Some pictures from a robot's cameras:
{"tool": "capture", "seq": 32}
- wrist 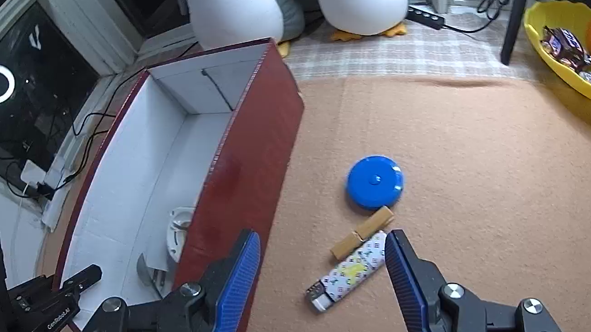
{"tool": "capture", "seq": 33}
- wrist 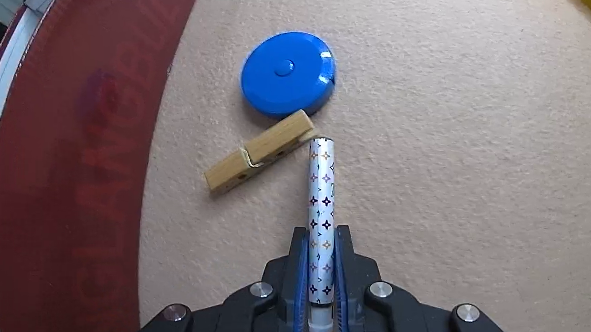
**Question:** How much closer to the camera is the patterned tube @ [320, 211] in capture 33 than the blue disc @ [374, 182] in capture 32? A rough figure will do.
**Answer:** 0.13 metres

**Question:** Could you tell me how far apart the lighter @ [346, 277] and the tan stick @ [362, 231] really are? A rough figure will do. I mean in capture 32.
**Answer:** About 0.04 metres

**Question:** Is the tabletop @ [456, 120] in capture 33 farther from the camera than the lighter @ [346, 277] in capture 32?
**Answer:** No

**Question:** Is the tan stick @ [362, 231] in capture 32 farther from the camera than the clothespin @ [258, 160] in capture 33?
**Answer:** Yes

